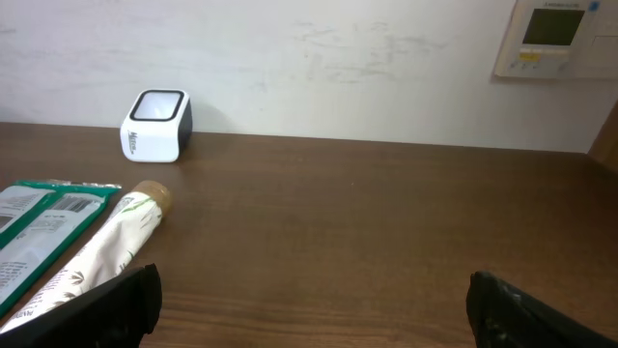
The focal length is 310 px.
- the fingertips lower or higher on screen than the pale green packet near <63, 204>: Lower.
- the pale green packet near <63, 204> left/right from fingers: 29.5 centimetres to the left.
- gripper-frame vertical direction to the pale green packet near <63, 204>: Down.
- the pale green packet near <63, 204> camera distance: 37.5 centimetres.
